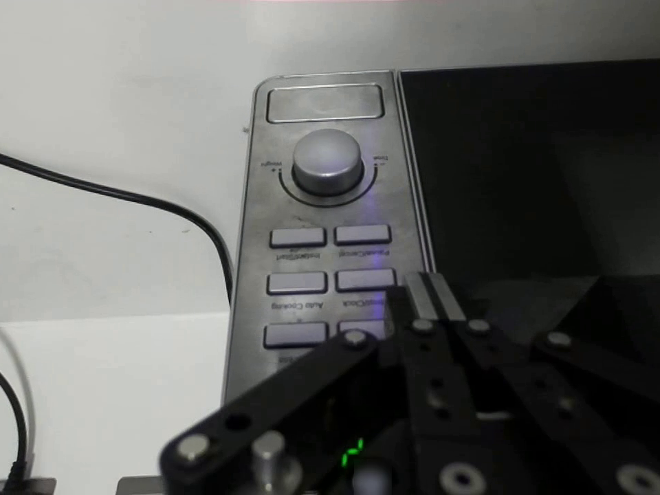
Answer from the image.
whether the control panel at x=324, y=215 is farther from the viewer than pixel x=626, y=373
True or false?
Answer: True
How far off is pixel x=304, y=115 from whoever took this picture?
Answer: Pixel x=304, y=115 is at a depth of 9.4 in.
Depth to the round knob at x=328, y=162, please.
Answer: The camera sees the round knob at x=328, y=162 at a depth of 8.1 in.
